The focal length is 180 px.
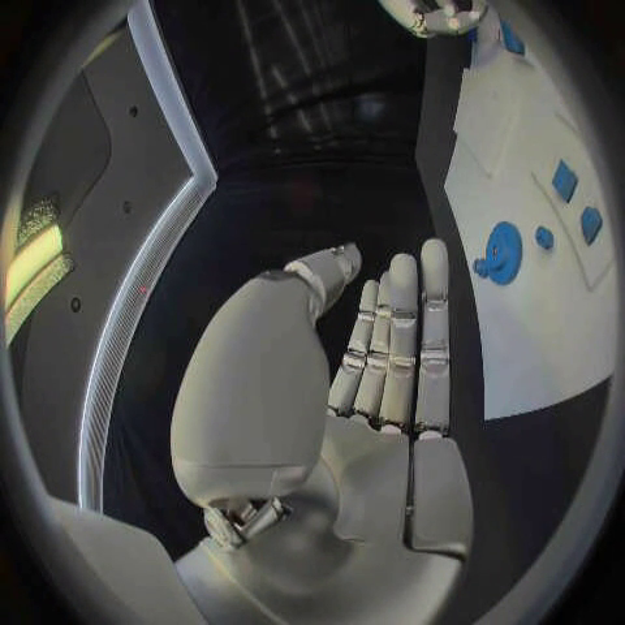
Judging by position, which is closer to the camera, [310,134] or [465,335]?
[465,335]

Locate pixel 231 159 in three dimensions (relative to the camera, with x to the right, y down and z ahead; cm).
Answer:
(-75.4, -111.2, 126.5)

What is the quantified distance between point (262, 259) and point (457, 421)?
0.91 metres

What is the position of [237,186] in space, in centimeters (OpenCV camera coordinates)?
(-65.7, -86.4, 128.2)

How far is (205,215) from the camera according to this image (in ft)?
4.11

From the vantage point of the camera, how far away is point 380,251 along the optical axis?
0.74 metres

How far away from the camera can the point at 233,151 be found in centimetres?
120.4

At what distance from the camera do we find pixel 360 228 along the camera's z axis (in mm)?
823

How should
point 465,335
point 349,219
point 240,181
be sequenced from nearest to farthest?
1. point 465,335
2. point 349,219
3. point 240,181

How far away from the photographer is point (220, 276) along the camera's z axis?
0.91 m

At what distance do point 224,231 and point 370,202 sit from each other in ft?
3.10

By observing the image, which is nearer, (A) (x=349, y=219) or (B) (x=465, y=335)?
(B) (x=465, y=335)

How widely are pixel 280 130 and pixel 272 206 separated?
508 millimetres

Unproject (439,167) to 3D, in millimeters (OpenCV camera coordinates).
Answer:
(272, -255, 278)

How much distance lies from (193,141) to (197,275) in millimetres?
1051

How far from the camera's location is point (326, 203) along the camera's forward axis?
938 millimetres

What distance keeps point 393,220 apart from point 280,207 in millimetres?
666

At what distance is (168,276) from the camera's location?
3.529ft

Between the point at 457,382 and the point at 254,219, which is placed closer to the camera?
the point at 457,382

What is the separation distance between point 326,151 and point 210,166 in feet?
3.89

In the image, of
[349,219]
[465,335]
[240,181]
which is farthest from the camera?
[240,181]

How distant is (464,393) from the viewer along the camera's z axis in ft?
0.67

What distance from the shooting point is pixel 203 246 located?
1074 millimetres
